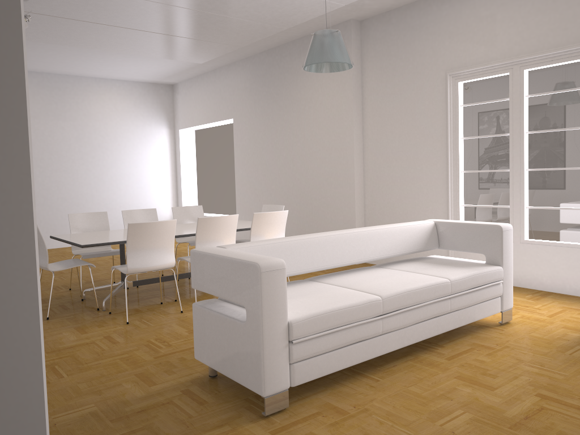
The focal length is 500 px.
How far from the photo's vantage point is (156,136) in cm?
1140

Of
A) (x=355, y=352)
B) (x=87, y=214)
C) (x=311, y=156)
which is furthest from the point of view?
(x=311, y=156)

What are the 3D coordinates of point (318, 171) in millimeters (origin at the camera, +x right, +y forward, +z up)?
(438, 7839, 556)

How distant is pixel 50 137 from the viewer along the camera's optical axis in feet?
32.9

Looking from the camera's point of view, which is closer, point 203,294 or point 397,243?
point 397,243

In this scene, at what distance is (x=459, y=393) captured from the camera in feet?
9.66

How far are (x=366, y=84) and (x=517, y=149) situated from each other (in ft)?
8.06

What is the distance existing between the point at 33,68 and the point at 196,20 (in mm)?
4830

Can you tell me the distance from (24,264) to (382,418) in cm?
278

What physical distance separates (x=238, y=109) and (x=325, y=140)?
2533mm

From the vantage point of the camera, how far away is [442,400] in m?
2.87

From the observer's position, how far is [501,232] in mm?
4150

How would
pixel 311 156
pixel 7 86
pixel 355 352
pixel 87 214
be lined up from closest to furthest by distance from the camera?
1. pixel 7 86
2. pixel 355 352
3. pixel 87 214
4. pixel 311 156

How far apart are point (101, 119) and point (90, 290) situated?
6.02 metres

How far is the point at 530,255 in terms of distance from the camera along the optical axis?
5469 millimetres

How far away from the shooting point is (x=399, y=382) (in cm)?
313

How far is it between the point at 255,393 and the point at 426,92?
4.67 m

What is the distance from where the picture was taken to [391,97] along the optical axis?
269 inches

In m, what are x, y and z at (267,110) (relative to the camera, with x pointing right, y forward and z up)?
(-0.40, 8.79, 1.69)

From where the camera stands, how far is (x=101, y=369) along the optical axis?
3503mm

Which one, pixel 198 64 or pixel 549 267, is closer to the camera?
pixel 549 267

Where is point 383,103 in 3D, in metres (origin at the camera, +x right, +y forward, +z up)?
(1.29, 6.96, 1.43)

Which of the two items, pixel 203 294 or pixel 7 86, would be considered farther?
pixel 203 294
